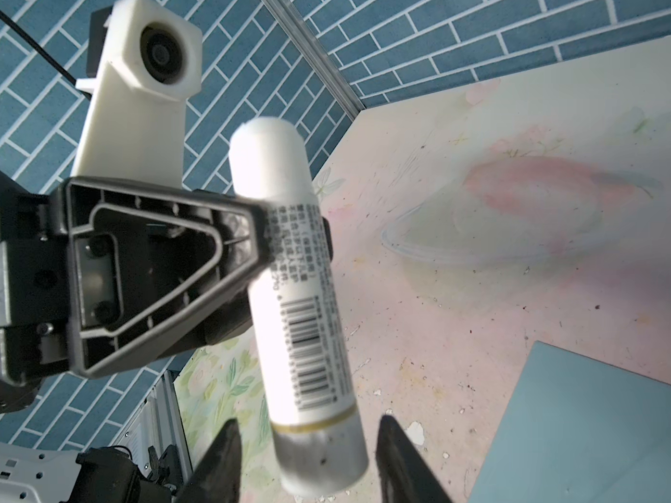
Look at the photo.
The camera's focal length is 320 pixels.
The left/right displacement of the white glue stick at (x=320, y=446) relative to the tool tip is 0.5 centimetres to the right.
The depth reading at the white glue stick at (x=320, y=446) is 8.1 centimetres.
